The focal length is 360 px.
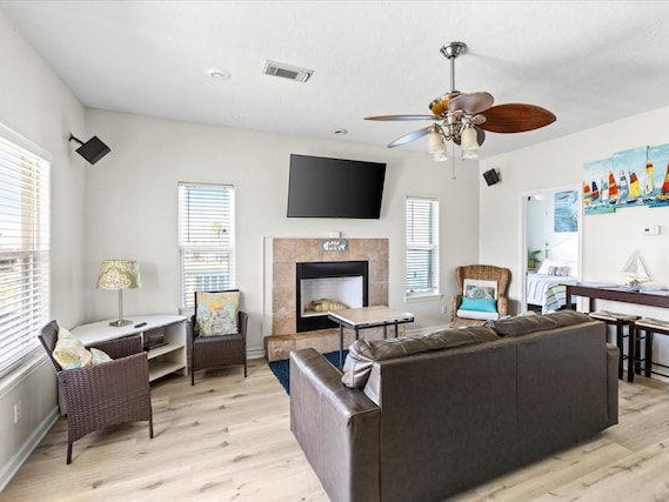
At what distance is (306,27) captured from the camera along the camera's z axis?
7.37 ft

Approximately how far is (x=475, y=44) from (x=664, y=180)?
2.61m

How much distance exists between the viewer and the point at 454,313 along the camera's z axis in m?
5.10

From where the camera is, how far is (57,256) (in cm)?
299

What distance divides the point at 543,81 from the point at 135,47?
3.09 metres

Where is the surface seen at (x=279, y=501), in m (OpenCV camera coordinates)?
(-0.30, 1.34, 1.96)

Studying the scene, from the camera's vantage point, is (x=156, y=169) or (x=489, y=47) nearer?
(x=489, y=47)

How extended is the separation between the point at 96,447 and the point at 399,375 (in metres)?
2.19

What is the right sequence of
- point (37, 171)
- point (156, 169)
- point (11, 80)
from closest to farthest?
point (11, 80)
point (37, 171)
point (156, 169)

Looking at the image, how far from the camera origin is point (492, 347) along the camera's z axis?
1980mm

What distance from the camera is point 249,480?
7.05ft

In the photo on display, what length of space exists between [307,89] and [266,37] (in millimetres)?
811

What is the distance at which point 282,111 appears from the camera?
12.0 ft

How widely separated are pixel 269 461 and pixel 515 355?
1.65 m

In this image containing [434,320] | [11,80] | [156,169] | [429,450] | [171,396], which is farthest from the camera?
[434,320]

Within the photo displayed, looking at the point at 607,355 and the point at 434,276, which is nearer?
the point at 607,355

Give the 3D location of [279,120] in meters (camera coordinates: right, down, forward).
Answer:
(-0.59, -1.40, 3.93)

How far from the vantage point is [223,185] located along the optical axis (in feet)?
13.7

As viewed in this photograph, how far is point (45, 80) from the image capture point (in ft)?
8.97

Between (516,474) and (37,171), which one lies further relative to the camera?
(37,171)

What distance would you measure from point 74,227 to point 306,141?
2.62 m

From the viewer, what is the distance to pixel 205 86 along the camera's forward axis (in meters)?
3.12

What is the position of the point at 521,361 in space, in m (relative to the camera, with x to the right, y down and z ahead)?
(1.08, 0.64, 2.07)
